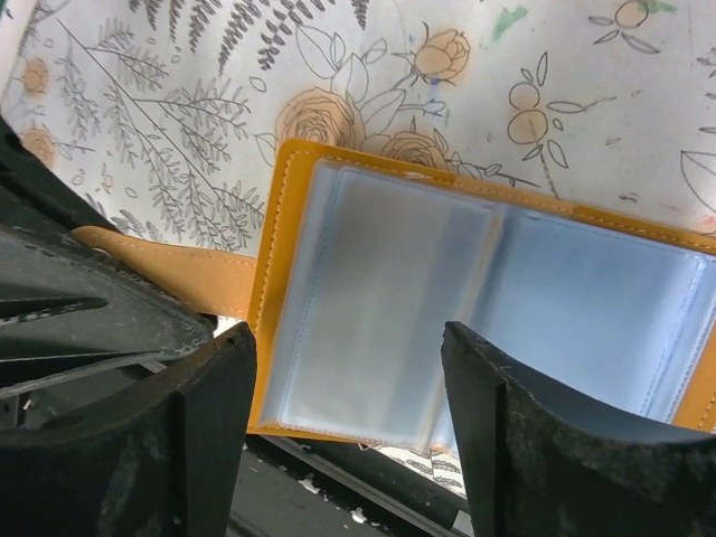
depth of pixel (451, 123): 17.1 cm
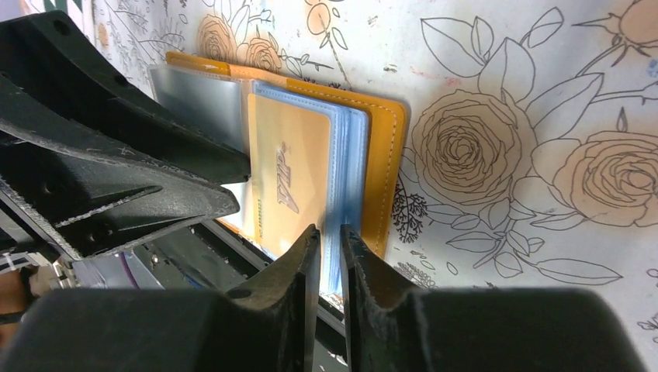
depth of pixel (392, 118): 12.1 cm
